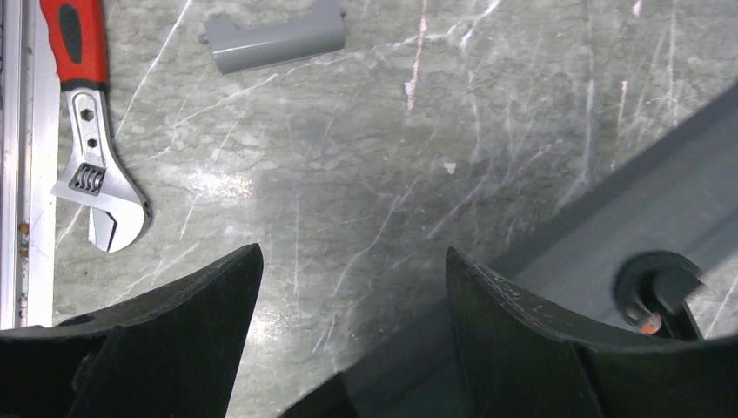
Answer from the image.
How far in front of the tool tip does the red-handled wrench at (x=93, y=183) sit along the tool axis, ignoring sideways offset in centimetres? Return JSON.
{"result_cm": 11.3}

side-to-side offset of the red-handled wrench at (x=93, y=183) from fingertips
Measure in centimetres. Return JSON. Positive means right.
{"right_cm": -20.4}

